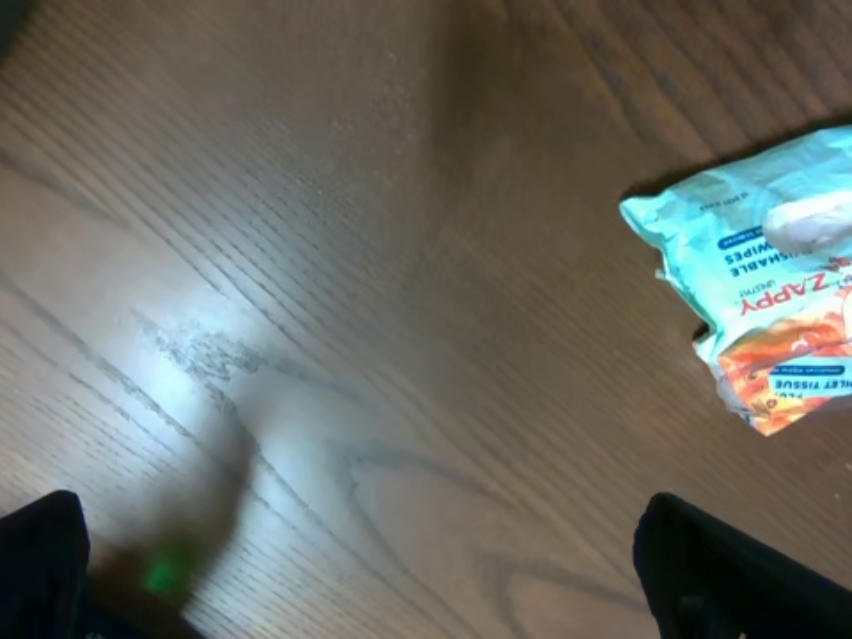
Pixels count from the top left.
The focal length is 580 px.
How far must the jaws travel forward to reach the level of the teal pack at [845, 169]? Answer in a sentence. Only counting the approach direction, the teal pack at [845, 169] is forward of the fingertip plane by 17.7 centimeters.
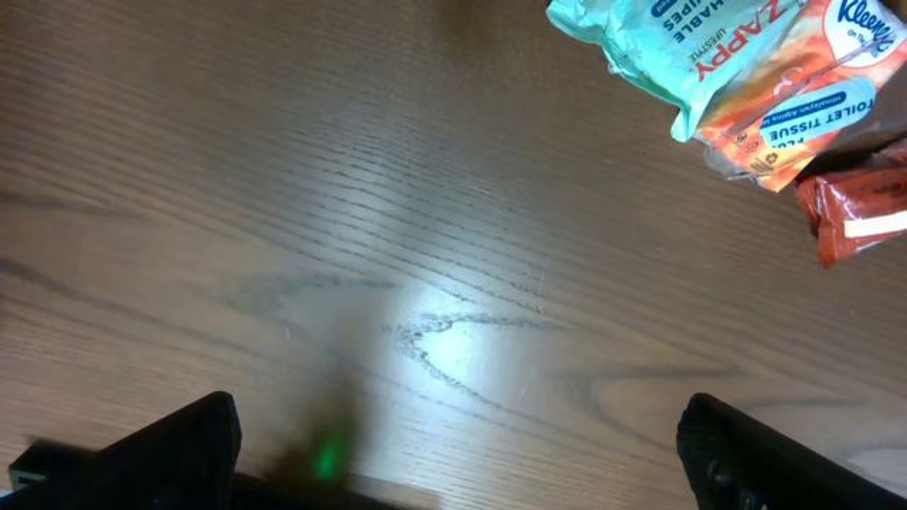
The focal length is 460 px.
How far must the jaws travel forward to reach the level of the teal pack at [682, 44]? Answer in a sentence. Only counting the approach direction, the teal pack at [682, 44] is forward of the fingertip plane by 11.9 centimeters.
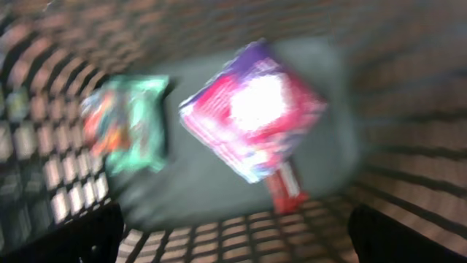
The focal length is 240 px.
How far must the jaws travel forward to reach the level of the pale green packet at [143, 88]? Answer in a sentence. Only counting the approach direction, the pale green packet at [143, 88] is forward of the fingertip plane by 22.7 centimeters.
